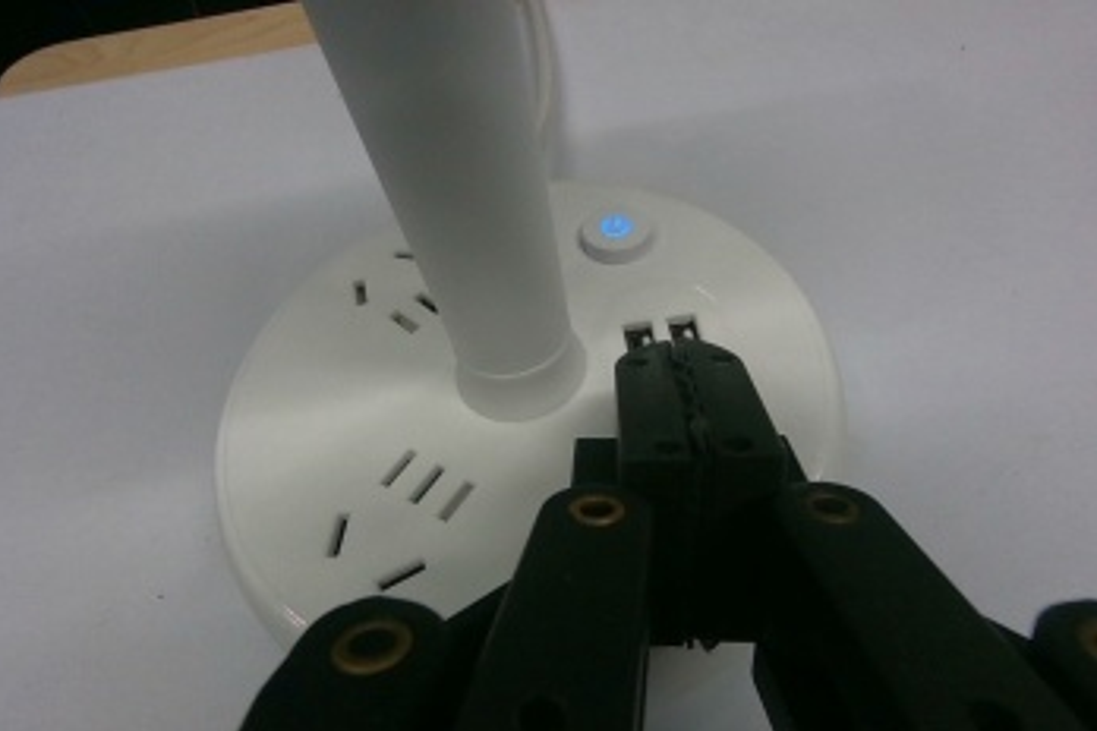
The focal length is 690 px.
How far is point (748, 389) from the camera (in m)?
0.09
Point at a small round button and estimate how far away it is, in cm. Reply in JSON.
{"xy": [616, 228], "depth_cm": 14.7}
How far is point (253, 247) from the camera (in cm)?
20.6
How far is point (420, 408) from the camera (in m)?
0.12
